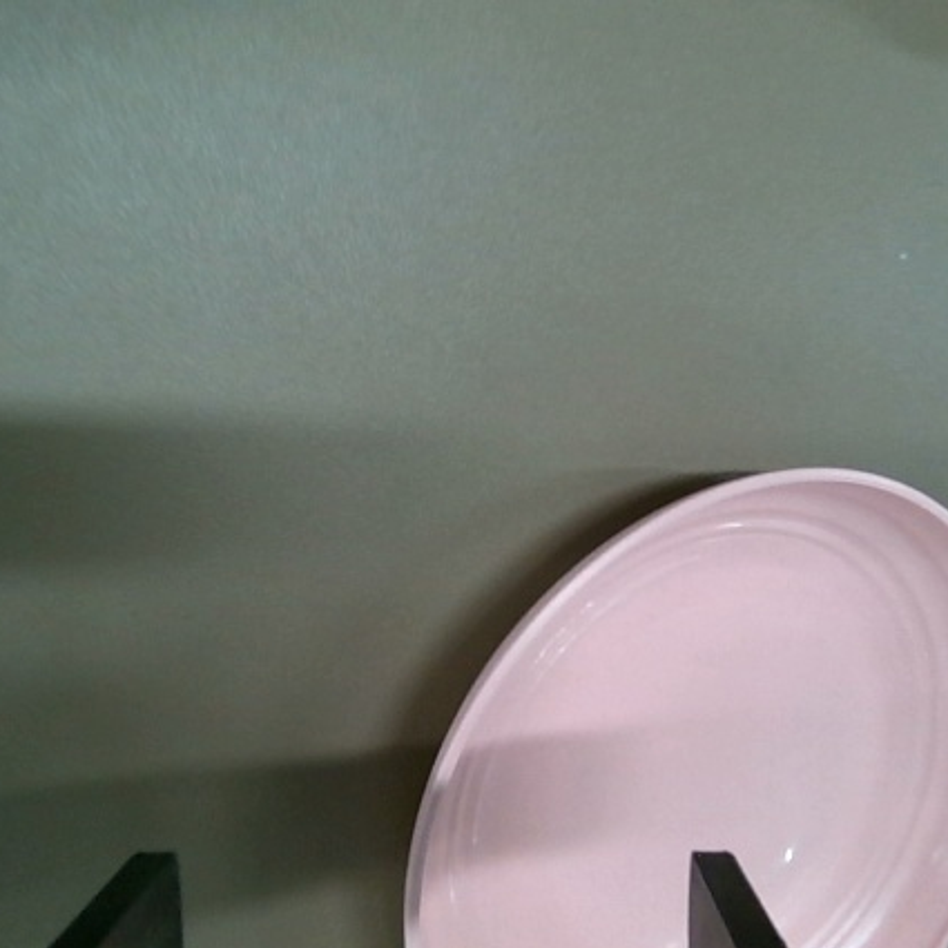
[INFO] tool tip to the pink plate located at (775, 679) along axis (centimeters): 8.2
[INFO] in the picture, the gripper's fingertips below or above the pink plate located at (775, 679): below
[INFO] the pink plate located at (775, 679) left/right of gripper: right
